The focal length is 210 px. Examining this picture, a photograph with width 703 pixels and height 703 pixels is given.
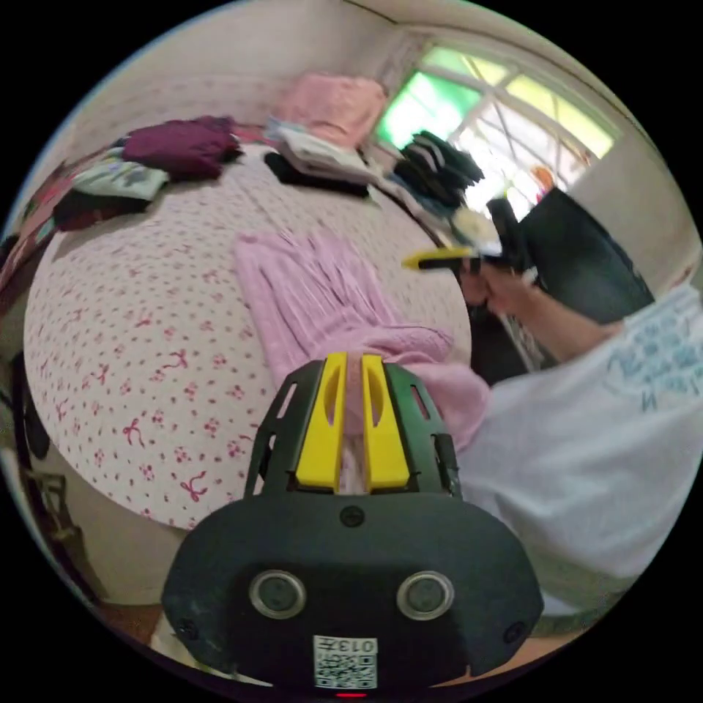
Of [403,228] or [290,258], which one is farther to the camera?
[403,228]

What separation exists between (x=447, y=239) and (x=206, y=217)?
36.26 inches

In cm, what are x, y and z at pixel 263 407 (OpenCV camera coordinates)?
(-9.9, 5.5, 20.7)

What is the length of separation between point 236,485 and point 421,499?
0.194 meters

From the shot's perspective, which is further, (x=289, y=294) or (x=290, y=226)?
(x=290, y=226)

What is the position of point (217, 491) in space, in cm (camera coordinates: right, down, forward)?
(-13.3, 13.0, 14.7)

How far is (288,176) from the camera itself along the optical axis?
43.8 centimetres

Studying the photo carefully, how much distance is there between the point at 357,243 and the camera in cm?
44.1

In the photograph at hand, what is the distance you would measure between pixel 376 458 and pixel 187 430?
0.202 meters

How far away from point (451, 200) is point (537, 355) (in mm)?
800

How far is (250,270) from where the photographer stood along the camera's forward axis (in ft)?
0.891

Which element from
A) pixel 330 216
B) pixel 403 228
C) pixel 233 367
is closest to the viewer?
pixel 233 367

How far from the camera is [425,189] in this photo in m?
0.678

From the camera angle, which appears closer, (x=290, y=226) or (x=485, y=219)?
(x=290, y=226)

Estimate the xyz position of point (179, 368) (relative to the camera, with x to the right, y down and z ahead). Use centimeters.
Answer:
(-19.2, 1.3, 17.8)

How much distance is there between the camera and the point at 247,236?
295 mm

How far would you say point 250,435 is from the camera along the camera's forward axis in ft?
0.617

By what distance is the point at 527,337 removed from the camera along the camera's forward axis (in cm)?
69.1

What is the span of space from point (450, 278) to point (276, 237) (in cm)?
55.0

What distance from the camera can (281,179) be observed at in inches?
17.33

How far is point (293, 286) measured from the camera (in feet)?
0.958

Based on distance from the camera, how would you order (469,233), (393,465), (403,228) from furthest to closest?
1. (469,233)
2. (403,228)
3. (393,465)

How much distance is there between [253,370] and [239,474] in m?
0.115
